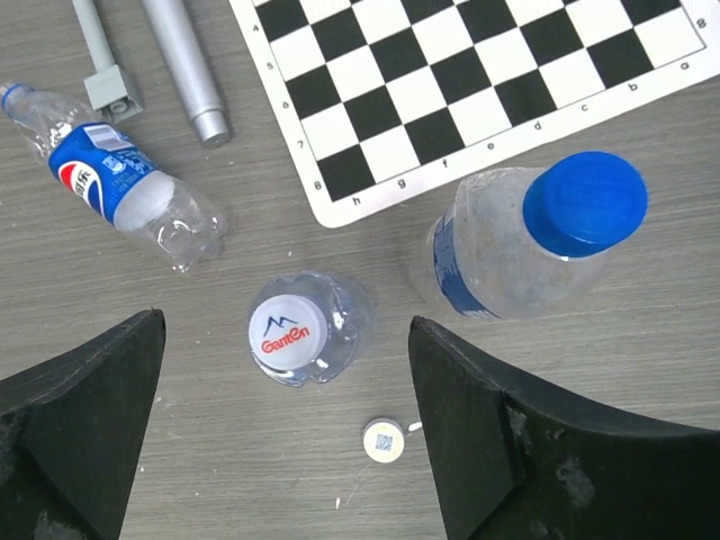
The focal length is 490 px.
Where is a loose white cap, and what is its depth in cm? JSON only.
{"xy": [384, 440], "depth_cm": 35.5}
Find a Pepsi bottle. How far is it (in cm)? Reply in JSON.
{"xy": [117, 180], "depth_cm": 35.6}
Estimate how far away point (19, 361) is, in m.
0.417
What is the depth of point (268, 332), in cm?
19.8
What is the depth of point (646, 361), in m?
0.345
